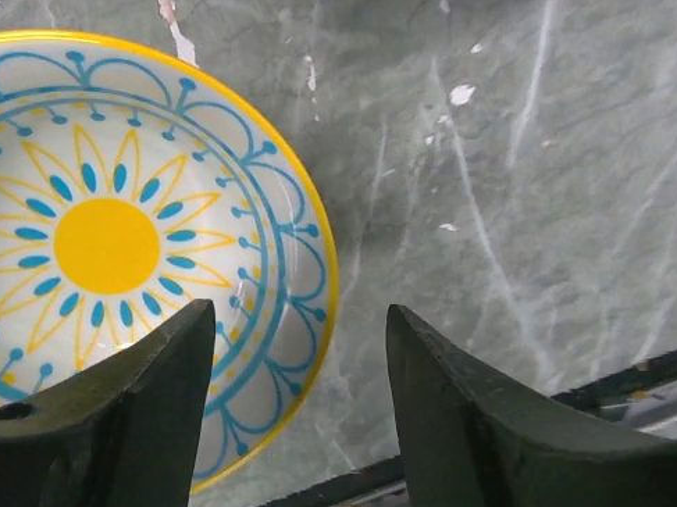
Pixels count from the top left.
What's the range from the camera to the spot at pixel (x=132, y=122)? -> roughly 14.5 cm
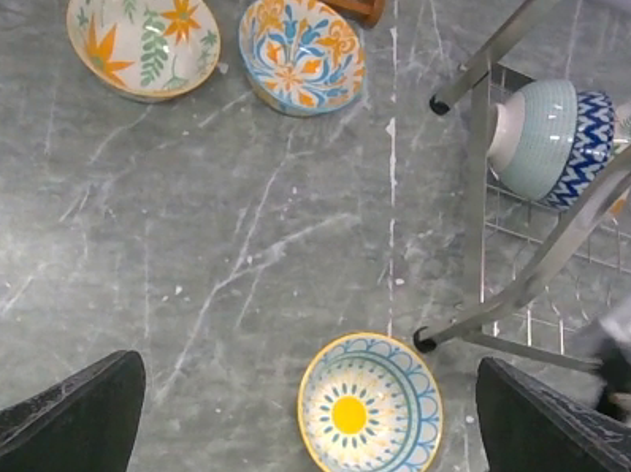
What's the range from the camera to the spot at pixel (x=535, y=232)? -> roughly 66.8 cm
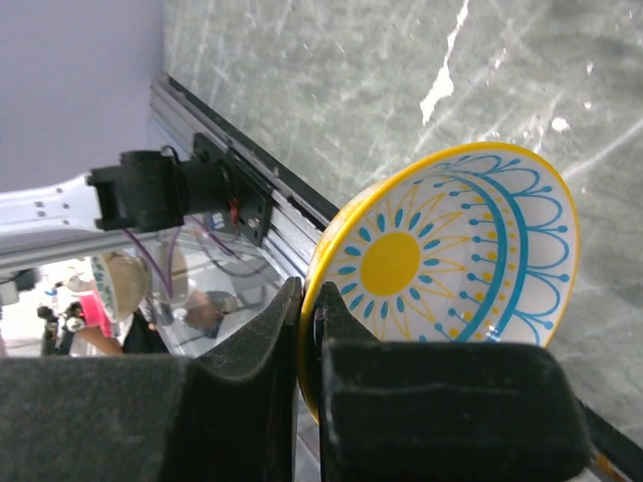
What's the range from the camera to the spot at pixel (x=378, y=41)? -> roughly 29.4 cm
